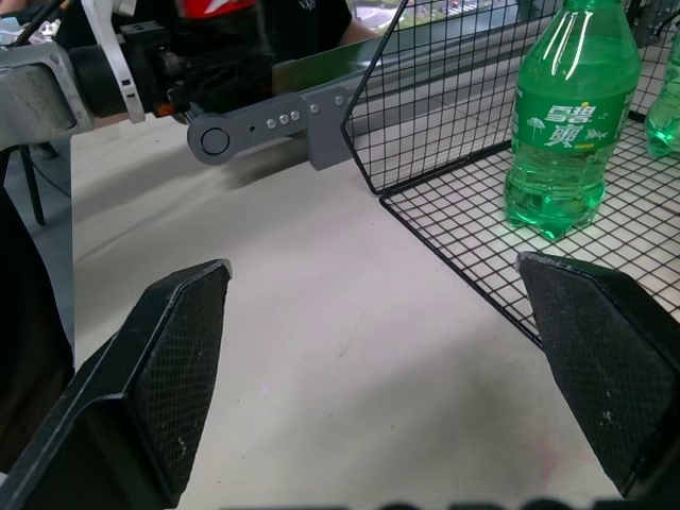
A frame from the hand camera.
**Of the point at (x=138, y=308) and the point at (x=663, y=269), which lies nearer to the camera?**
The point at (x=138, y=308)

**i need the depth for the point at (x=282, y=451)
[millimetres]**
~192 millimetres

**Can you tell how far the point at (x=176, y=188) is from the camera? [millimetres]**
~391 millimetres

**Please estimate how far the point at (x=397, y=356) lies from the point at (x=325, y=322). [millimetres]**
~48 millimetres

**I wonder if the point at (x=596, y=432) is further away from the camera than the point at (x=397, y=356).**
No

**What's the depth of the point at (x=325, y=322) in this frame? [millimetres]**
~248 millimetres

